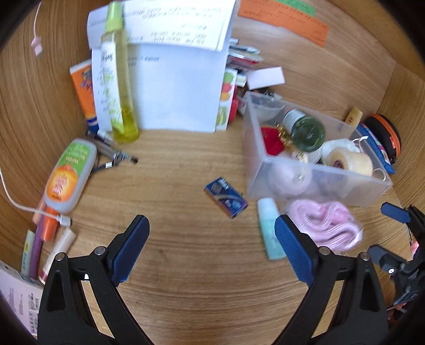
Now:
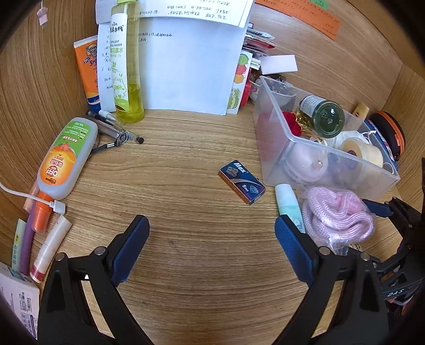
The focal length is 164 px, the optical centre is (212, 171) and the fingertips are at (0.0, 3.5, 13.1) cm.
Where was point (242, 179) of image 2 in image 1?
[225, 196]
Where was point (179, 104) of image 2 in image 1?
[171, 123]
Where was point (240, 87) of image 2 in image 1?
[227, 104]
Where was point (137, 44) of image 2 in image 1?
[127, 69]
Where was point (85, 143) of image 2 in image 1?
[86, 163]
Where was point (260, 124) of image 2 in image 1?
[246, 140]
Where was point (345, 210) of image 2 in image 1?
[328, 221]
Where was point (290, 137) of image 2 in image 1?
[264, 157]
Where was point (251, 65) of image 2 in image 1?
[237, 82]
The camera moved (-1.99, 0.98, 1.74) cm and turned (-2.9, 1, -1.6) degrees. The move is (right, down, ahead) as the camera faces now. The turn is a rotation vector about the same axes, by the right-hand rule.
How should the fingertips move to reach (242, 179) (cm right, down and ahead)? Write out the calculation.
In image 1: (225, 196)
Lens distortion: small
Without the rotation = (225, 196) rotated by (2.9, -1, 1.6) degrees = (221, 188)
Parallax in x = 221 - 242 = -21 px
Pixels from centre = 221 - 212 = 9 px
Depth = (focal length * move right - pixels from centre * move ahead) / parallax = (164 * (-1.99) - 9 * 1.74) / (-21) = (-326.36 - 15.66) / (-21) = -342.02 / (-21) = 16.3 cm
Right of the camera = (x - centre x) * depth / focal length = (242 - 212) * 16.3 / 164 = 3.0 cm
Down from the camera = (y - centre y) * depth / focal length = (179 - 171) * 16.3 / 164 = 0.8 cm
Offset = (right, down, depth) - fingertips = (3.0, 0.8, 16.3) - (0.0, 3.5, 13.1) = (3.0, -2.7, 3.2) cm
Between the fingers? no
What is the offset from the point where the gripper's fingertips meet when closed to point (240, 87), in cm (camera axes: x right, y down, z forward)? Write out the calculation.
In image 1: (227, 104)
Lens distortion: too large to triangulate
Depth ~ 22.5 cm
Right of the camera ~ 4.4 cm
Down from the camera ~ -13.0 cm
Offset = (right, down, depth) - fingertips = (4.4, -13.0, 22.5) - (0.0, 3.5, 13.1) = (4.4, -16.5, 9.4) cm
Between the fingers? no
